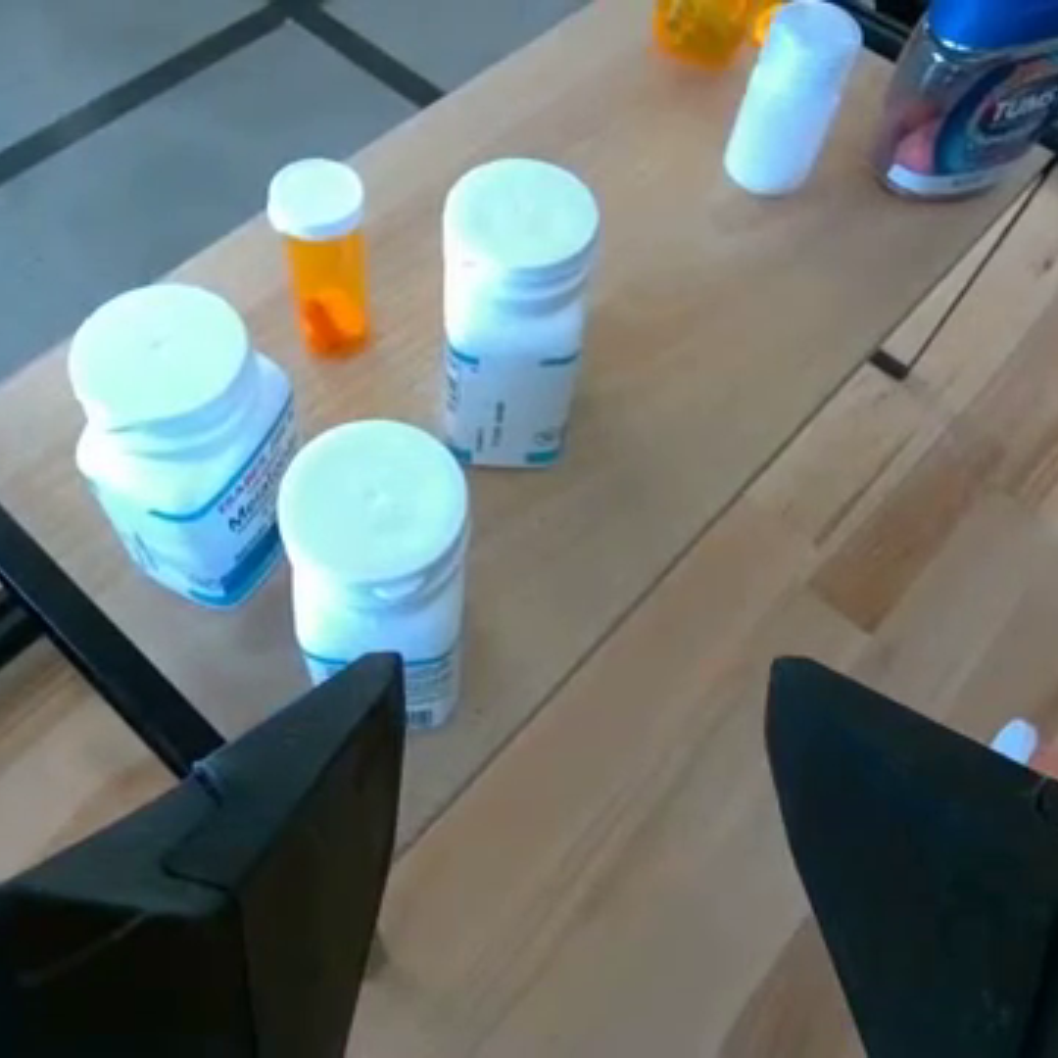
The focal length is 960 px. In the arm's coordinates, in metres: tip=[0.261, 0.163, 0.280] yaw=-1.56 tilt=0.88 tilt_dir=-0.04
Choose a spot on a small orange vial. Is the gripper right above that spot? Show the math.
Small orange vial: pixel (318, 251)
Spot straight below the gripper: (500, 979)
Offset right in the picture ≈ -0.062 m
Offset up in the picture ≈ 0.173 m
Picture right, in the arm's axes = (cos(yaw), sin(yaw)) = (cos(-1.56), sin(-1.56)) = (0.011, -1.000)
Picture up, in the arm's axes = (-sin(yaw), cos(yaw)) = (1.000, 0.011)
Move = offset right · picture right + offset up · picture up = -0.062 · (0.011, -1.000) + 0.173 · (1.000, 0.011) = (0.172, 0.064) m
New position = tip + move = (0.261, 0.163) + (0.172, 0.064) = (0.433, 0.227) m
Distance to move = √(0.172² + 0.064²) = 0.184 m
Lined up (within 0.02 m)? 0.184 ≥ 0.02, so no
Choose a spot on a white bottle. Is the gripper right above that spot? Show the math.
White bottle: pixel (789, 95)
Spot straight below the gripper: (500, 979)
Offset right in the picture ≈ 0.091 m
Offset up in the picture ≈ 0.261 m
Picture right, in the arm's axes = (cos(yaw), sin(yaw)) = (cos(-1.56), sin(-1.56)) = (0.011, -1.000)
Picture up, in the arm's axes = (-sin(yaw), cos(yaw)) = (1.000, 0.011)
Move = offset right · picture right + offset up · picture up = 0.091 · (0.011, -1.000) + 0.261 · (1.000, 0.011) = (0.262, -0.088) m
New position = tip + move = (0.261, 0.163) + (0.262, -0.088) = (0.523, 0.075) m
Distance to move = √(0.262² + (-0.088)²) = 0.276 m
Lined up (within 0.02 m)? 0.276 ≥ 0.02, so no
